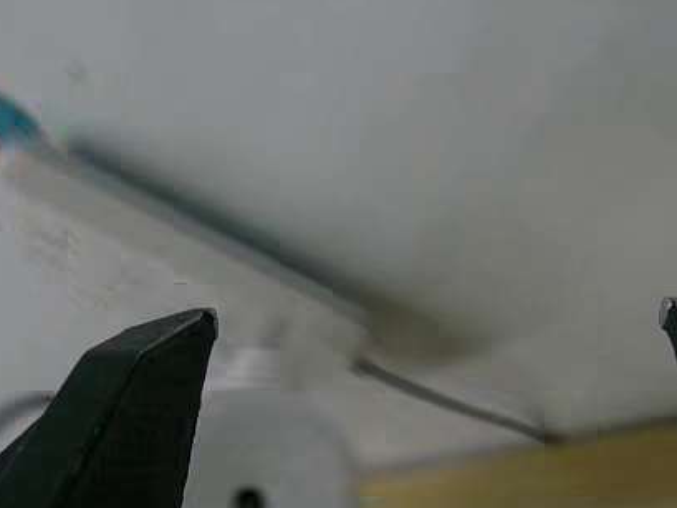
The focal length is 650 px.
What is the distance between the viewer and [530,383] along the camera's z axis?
1.293ft

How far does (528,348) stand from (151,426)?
312 mm

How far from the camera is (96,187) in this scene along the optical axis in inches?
11.09

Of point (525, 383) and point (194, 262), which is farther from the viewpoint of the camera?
point (525, 383)

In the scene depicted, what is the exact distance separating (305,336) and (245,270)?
54 millimetres

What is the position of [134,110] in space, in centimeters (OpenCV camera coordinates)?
(-8.7, -6.2, 28.5)

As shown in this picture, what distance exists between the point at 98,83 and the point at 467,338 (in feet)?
0.756

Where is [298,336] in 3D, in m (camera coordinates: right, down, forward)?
(-0.020, 0.043, 0.336)

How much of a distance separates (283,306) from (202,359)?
220 millimetres

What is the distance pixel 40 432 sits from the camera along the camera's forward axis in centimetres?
6.6

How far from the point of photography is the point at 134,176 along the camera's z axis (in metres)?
0.321

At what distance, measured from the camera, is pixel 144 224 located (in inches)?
11.49

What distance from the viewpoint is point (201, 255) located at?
0.985 feet

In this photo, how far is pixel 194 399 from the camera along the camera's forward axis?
3.66 inches

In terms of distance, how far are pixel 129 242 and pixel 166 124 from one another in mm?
60

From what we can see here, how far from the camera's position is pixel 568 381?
0.381 meters

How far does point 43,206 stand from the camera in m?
0.304

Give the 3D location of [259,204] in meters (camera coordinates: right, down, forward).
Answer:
(-0.038, -0.023, 0.314)

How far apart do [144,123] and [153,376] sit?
0.757 feet
